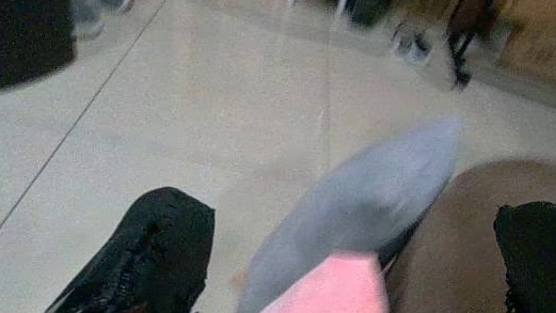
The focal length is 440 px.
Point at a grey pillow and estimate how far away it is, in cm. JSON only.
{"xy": [354, 203], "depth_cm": 47.7}
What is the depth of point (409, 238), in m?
0.502
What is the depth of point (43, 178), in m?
0.854
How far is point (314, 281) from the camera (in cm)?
41.0
